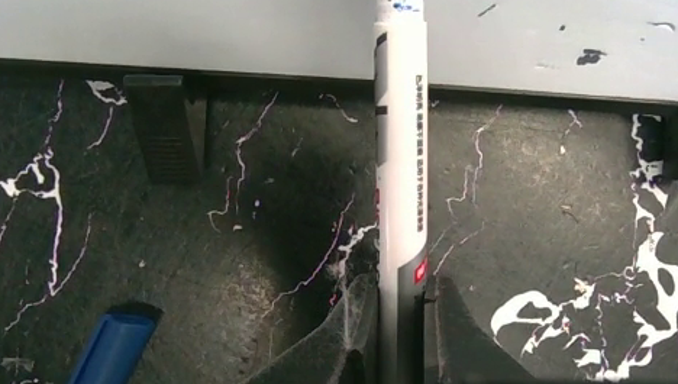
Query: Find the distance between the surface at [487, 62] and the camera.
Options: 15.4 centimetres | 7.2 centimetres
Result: 15.4 centimetres
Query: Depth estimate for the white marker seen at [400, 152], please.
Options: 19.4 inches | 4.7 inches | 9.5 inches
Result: 4.7 inches
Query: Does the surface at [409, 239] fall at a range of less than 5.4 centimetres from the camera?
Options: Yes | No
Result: No
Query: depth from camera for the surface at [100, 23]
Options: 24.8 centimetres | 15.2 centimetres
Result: 15.2 centimetres
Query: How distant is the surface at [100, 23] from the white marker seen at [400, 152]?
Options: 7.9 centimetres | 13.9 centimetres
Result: 7.9 centimetres
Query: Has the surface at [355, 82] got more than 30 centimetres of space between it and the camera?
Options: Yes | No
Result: No
